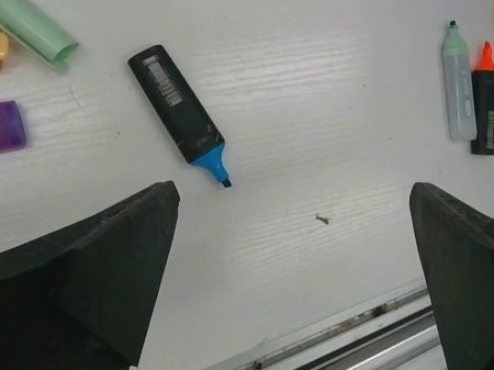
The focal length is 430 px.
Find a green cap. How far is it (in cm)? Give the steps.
Pixel: (23, 20)
Endpoints: (22, 43), (45, 13)
Apparent size = √((45 − 22)² + (43 − 13)²) = 38 px
Physical size ≈ 2.1 cm
Distance from the camera = focal length × physical size ÷ apparent size = 430 × 2.1 ÷ 38 = 23.8 cm
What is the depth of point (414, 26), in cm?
35.6
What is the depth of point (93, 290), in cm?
9.5
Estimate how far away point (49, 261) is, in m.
0.081
